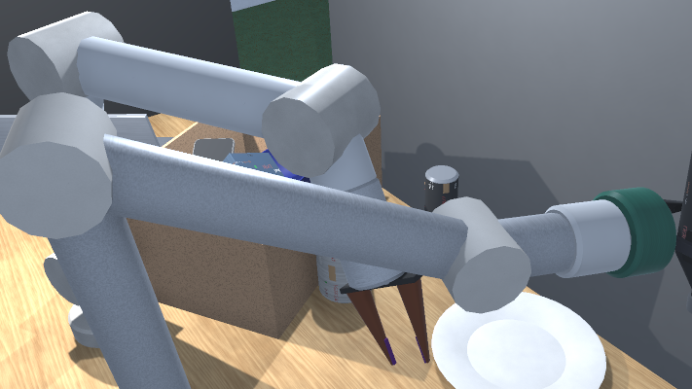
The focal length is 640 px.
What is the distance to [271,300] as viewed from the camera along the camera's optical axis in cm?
87.6

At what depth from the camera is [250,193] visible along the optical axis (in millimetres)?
384

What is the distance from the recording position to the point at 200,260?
89.4 centimetres

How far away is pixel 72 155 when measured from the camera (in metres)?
0.329

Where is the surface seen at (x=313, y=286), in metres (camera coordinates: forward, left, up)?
(0.996, 0.050, -0.143)

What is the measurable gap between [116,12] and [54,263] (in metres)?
0.760

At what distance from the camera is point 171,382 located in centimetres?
44.9

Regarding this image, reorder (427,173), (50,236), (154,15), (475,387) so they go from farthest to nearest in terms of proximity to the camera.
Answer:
(154,15) > (427,173) > (475,387) > (50,236)

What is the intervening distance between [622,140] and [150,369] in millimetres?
940

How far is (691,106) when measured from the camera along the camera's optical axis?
0.987 m

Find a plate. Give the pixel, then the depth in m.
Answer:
(521, 356), 0.859 m

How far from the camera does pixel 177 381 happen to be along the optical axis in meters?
0.456

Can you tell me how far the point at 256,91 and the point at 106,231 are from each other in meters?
0.268

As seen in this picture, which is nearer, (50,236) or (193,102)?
(50,236)

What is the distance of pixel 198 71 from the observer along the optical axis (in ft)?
2.053

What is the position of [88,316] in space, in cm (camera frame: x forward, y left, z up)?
(40.4, 16.3, -7.7)

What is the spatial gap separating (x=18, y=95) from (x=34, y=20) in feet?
0.538

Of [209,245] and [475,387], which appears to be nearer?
[475,387]
